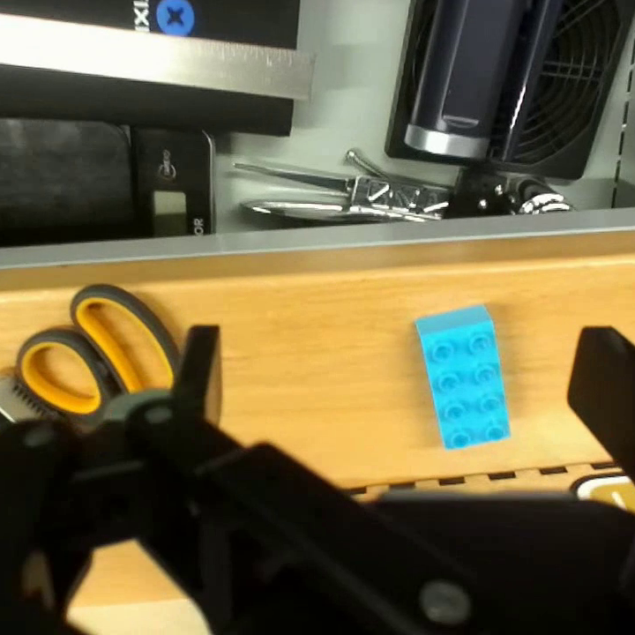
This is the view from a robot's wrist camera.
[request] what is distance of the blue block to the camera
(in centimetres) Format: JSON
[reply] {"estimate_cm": 31.2}
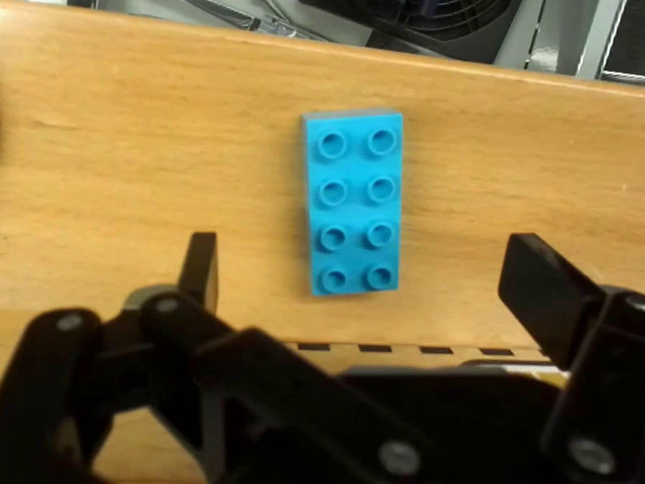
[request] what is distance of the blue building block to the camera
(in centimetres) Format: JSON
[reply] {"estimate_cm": 20.8}
